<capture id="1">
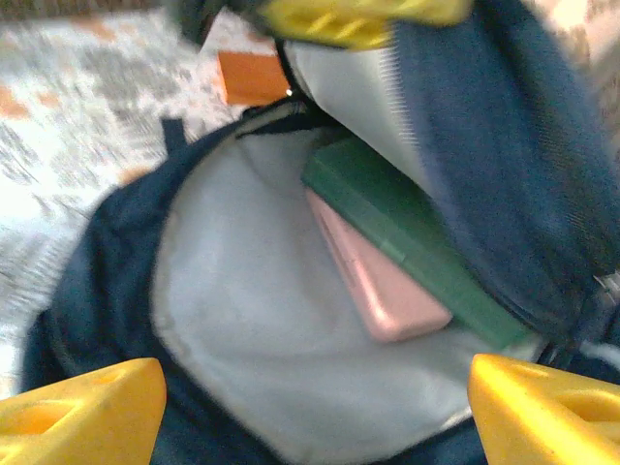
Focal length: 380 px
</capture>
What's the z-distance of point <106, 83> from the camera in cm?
48.2 cm.

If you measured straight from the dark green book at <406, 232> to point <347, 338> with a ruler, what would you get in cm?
8.4 cm.

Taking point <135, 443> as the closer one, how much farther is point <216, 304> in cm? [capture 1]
16.5 cm.

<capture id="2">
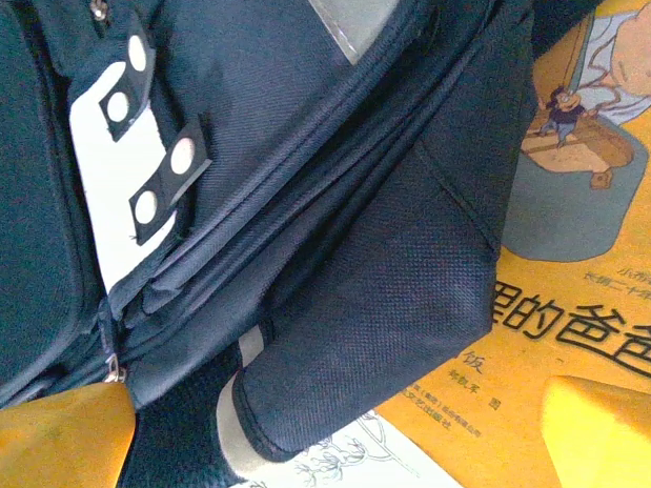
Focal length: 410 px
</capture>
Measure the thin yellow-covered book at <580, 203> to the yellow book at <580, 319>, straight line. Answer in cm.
4.0 cm.

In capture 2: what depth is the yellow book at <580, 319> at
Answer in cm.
13.4 cm.

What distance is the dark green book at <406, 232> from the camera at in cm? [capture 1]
26.6 cm.

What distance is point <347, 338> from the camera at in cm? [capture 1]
26.1 cm.

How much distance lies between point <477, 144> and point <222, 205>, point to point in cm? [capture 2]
8.4 cm.

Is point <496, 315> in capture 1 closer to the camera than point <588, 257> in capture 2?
No.

